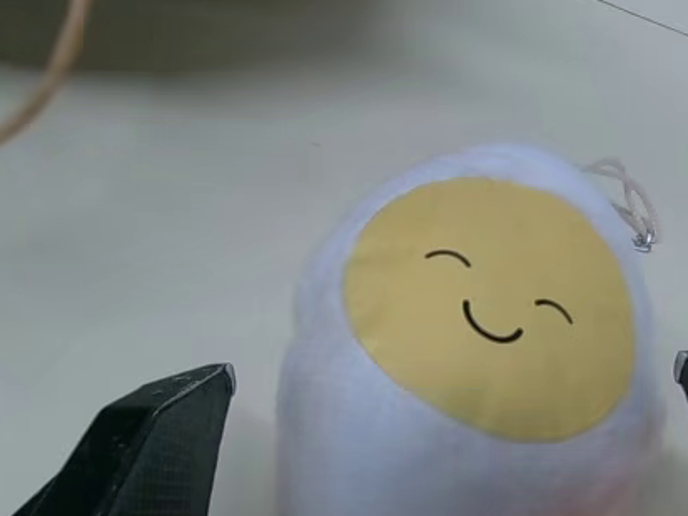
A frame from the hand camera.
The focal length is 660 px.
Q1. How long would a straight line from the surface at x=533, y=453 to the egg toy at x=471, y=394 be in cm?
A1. 1.2 centimeters

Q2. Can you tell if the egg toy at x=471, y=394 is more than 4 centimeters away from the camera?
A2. yes

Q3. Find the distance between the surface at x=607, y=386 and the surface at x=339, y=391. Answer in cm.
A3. 4.0 centimeters

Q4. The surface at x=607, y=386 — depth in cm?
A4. 9.4 centimeters

